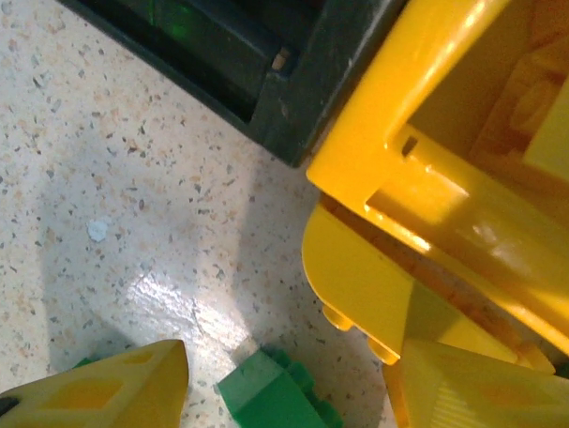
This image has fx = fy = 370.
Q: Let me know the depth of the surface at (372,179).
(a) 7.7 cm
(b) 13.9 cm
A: a
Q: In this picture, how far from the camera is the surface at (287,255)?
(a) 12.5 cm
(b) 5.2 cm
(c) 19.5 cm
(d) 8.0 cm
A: a
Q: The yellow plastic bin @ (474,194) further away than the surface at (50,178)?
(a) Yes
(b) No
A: b
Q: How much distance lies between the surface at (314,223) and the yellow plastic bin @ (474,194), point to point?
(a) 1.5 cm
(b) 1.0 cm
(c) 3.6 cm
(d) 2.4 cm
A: c
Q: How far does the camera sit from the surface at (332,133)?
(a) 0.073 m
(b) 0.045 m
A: a
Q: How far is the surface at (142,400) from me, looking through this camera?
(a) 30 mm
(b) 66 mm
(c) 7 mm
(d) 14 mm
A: b
